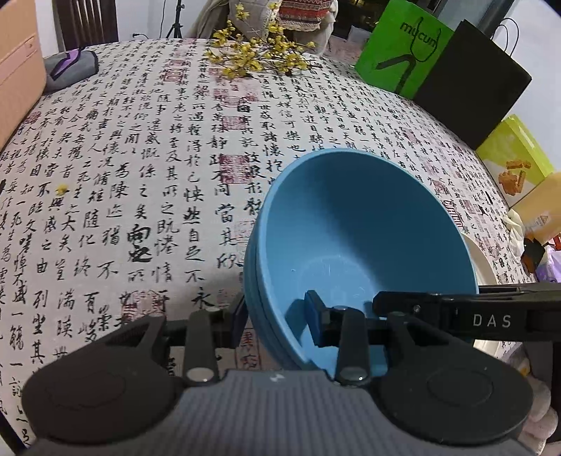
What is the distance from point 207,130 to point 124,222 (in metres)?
0.18

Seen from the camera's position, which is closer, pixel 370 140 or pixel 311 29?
pixel 370 140

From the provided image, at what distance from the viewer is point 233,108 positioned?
1.252 ft

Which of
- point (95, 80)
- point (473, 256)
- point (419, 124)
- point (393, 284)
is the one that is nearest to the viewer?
point (393, 284)

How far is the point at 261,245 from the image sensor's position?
0.10 m

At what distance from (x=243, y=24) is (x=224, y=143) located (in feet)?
2.77

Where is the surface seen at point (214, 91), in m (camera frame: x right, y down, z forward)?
(-0.110, -0.245, 0.396)

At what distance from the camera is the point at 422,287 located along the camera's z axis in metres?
0.17

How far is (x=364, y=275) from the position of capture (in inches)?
7.40

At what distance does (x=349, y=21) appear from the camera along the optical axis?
8.908 feet

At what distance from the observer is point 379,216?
18.1 cm

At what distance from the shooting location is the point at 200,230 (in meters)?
0.27

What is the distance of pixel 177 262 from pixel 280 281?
0.13 m

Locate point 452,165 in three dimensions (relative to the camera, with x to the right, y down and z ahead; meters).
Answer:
(0.418, -0.165, 0.514)

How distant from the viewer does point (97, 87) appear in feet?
1.12

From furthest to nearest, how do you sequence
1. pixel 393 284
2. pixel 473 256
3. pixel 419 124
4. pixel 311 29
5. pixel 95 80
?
pixel 311 29 → pixel 419 124 → pixel 95 80 → pixel 473 256 → pixel 393 284

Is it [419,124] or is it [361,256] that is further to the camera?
[419,124]

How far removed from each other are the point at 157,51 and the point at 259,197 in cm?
47.1

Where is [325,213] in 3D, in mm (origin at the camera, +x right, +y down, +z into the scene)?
(32, -14, 176)

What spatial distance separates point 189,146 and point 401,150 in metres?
0.39

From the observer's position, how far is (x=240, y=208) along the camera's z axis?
29.2cm

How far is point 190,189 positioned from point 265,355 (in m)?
0.20

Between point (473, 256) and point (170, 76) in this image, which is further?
point (170, 76)
